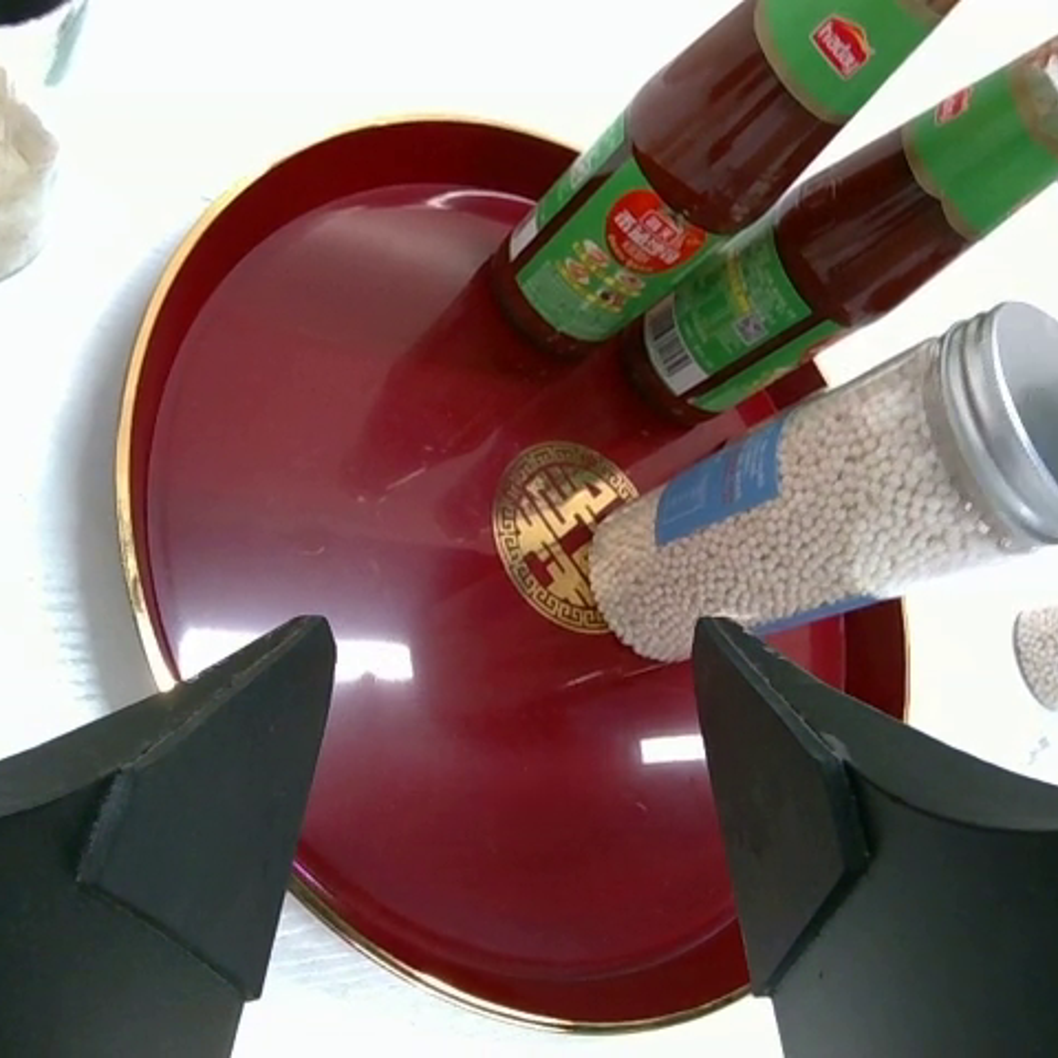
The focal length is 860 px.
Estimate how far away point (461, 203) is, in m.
0.32
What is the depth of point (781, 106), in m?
0.22
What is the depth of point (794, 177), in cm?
24.3
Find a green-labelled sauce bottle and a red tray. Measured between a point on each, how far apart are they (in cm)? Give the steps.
Green-labelled sauce bottle: pixel (858, 236), depth ≈ 25.7 cm
Red tray: pixel (344, 446), depth ≈ 26.1 cm
Difference in the image plane ≈ 16.7 cm
Depth difference = 26.1 - 25.7 = 0.4 cm
Straight-line distance = √(difference in the image plane² + depth difference²) = √(16.7² + 0.4²) = 16.7 cm
